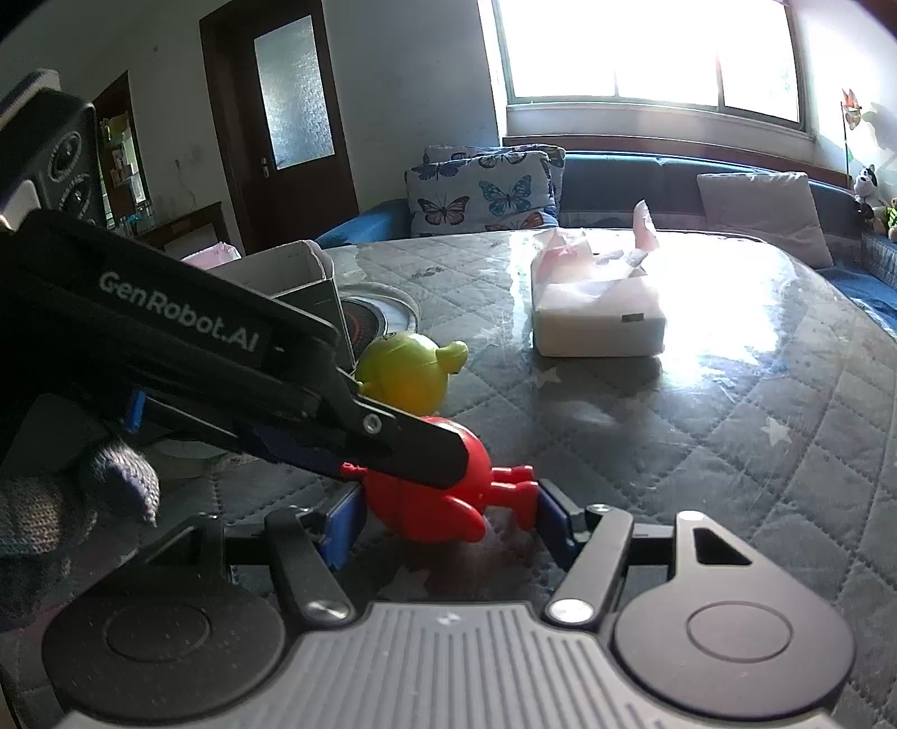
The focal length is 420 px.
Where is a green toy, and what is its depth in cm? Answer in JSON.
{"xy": [403, 370], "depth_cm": 19.9}
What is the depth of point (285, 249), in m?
0.40
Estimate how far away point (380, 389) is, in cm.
20.0
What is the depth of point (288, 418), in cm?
8.3
